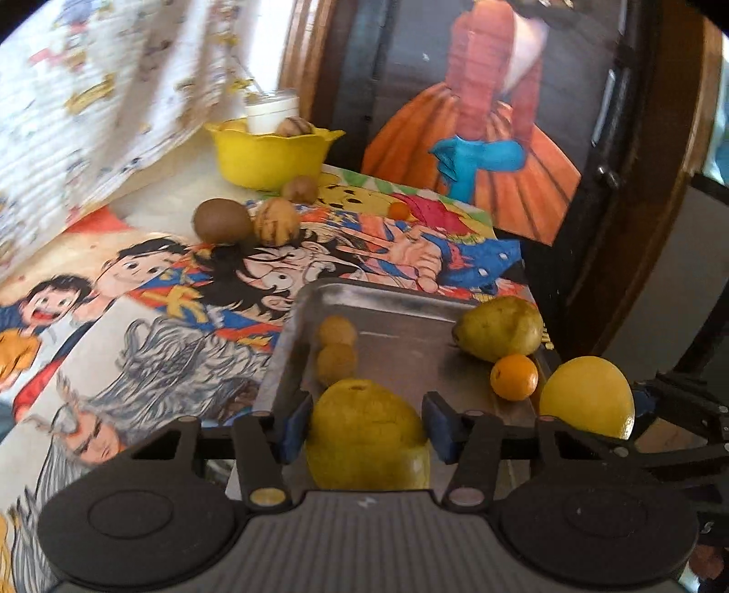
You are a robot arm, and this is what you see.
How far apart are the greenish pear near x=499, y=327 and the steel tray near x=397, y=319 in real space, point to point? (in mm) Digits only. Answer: 86
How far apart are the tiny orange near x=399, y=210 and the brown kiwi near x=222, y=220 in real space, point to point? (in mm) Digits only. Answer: 261
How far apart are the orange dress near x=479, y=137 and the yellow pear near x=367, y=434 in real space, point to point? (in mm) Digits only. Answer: 848
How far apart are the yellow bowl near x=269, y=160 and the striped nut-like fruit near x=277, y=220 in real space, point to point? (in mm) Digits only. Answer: 160
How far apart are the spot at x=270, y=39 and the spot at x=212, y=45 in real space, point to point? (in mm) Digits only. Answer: 201
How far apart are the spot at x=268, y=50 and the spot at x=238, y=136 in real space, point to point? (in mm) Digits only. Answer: 276
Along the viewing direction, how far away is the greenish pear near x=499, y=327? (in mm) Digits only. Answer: 226
